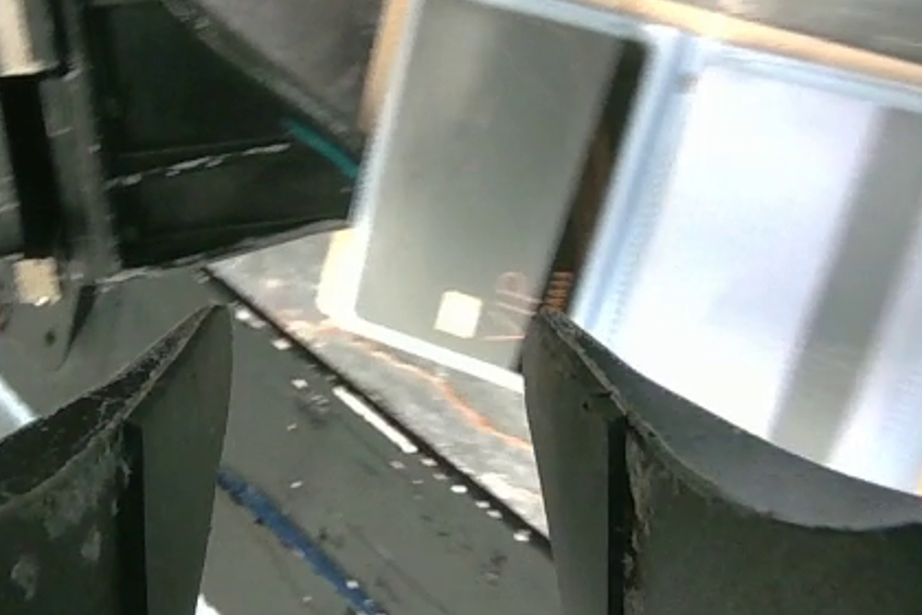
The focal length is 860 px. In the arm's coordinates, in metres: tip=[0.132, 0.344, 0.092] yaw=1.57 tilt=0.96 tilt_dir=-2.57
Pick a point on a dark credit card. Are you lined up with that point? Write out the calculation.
Dark credit card: at (490, 189)
Spot straight below the gripper: (556, 270)
Error right in the picture ≈ -0.015 m
Error up in the picture ≈ 0.019 m
Picture right, in the arm's axes = (cos(yaw), sin(yaw)) = (cos(1.57), sin(1.57)) = (0.001, 1.000)
Picture up, in the arm's axes = (-sin(yaw), cos(yaw)) = (-1.000, 0.001)
Move = error right × picture right + error up × picture up = -0.015 × (0.001, 1.000) + 0.019 × (-1.000, 0.001) = (-0.019, -0.015) m
New position = tip + move = (0.132, 0.344) + (-0.019, -0.015) = (0.113, 0.329) m
Length of the move = √((-0.019)² + (-0.015)²) = 0.024 m
Lined up (within 0.02 m)? 0.024 ≥ 0.02, so no
